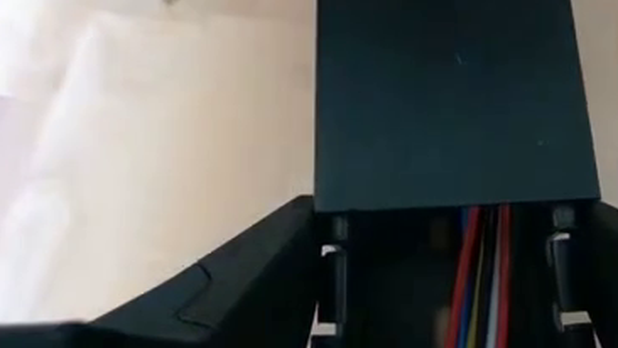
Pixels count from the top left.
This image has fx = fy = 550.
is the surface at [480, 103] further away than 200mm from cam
no
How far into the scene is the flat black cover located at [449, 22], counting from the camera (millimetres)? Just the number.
97
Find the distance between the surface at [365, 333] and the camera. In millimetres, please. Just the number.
99
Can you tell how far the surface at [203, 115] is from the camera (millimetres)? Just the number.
168
